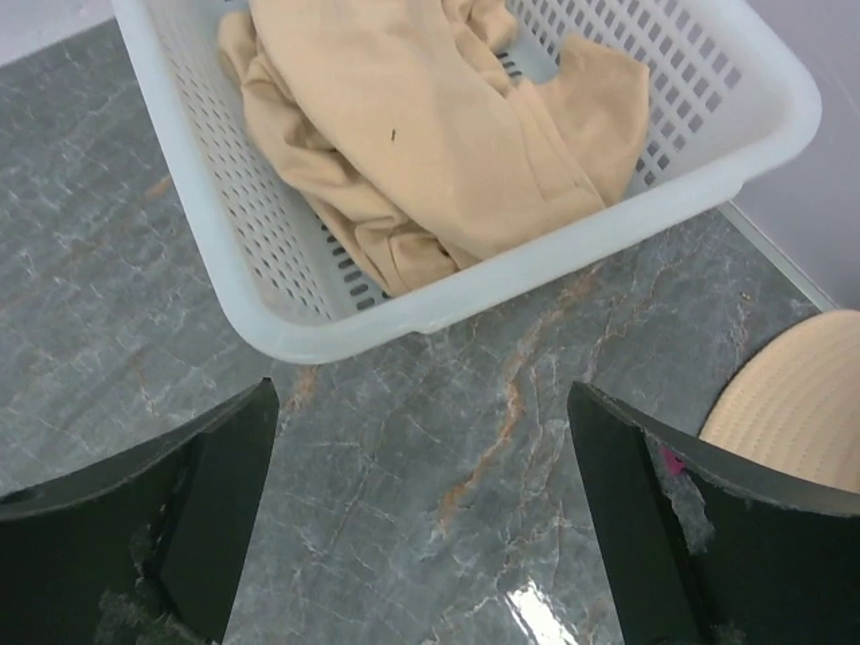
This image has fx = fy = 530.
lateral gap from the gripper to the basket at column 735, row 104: 5.9 in right
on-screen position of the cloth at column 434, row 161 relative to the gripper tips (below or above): above
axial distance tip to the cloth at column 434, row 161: 5.4 in
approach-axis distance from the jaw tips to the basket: 6.2 in
